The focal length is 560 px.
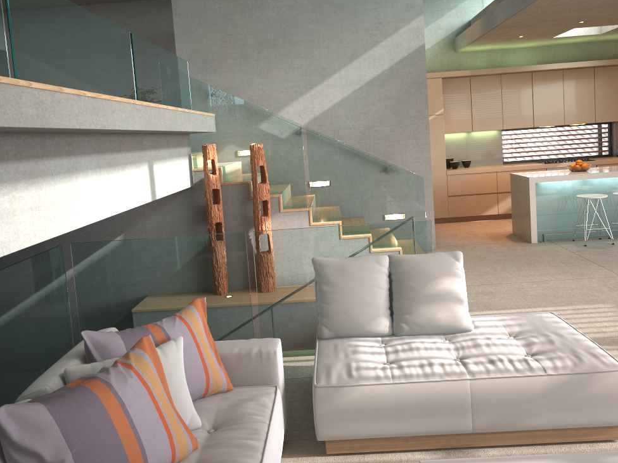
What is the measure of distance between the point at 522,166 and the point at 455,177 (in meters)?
1.14

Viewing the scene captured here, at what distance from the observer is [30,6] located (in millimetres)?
2750

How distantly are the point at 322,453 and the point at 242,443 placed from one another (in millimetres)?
780

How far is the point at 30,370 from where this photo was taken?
3.76 meters

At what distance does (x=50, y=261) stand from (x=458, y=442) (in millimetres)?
2959

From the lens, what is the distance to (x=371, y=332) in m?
3.51

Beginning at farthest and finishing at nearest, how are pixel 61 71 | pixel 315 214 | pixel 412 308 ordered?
pixel 315 214 > pixel 412 308 > pixel 61 71

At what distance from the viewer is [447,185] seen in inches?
375

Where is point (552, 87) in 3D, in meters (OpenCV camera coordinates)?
(4.17, -2.47, 9.38)

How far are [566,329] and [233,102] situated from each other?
4124 mm

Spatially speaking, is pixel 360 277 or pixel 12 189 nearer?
pixel 12 189

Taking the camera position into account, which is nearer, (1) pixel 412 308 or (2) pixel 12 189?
(2) pixel 12 189

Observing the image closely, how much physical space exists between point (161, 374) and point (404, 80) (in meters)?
5.84

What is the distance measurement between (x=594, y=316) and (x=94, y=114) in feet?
13.6

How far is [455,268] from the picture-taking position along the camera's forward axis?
11.5 ft

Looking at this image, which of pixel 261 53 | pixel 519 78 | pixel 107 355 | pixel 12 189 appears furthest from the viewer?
pixel 519 78

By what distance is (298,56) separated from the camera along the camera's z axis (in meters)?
7.28

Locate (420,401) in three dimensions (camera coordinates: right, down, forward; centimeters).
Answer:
(56, 85, 288)

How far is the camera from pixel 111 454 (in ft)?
6.51

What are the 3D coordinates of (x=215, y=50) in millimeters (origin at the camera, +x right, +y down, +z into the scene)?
(-1244, -2405, 7307)

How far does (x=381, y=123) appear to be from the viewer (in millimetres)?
7383

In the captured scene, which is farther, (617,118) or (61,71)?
(617,118)

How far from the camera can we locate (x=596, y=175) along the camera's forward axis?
7.39 meters
